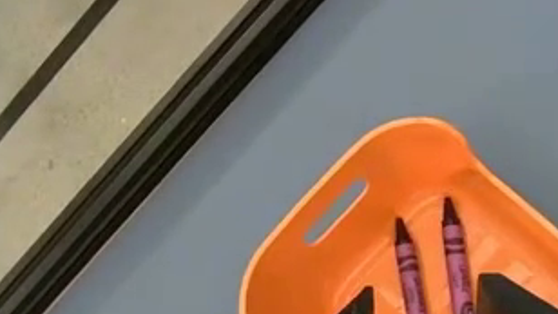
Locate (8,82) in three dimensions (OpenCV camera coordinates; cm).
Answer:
(-75.3, -20.4, 177.9)

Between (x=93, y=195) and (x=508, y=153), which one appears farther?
(x=93, y=195)

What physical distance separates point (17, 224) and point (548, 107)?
158.5 centimetres

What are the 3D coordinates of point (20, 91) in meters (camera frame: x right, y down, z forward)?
(-0.706, -0.176, 1.743)

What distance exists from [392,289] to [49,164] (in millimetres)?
1508

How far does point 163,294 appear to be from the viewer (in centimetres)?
30.0

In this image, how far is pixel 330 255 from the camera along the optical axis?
23.4 centimetres

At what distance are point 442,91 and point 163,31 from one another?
4.493ft

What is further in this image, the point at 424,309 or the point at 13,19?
the point at 13,19

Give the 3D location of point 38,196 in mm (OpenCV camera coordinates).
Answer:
(-609, 106, 1592)

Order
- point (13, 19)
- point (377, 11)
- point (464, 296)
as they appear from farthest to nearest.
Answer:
point (13, 19), point (377, 11), point (464, 296)

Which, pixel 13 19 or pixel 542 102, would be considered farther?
pixel 13 19

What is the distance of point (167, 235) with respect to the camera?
12.23 inches

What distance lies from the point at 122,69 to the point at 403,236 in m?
1.439

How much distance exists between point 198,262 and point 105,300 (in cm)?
5.9

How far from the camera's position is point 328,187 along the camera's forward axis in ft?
0.694

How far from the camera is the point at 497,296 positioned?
88 millimetres

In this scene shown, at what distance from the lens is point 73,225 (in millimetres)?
318

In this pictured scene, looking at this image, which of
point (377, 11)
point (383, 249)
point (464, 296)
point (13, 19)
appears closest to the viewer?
point (464, 296)

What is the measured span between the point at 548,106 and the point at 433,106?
0.164 feet

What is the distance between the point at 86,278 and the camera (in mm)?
327

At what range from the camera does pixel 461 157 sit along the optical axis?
0.203 meters

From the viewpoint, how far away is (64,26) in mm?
1739
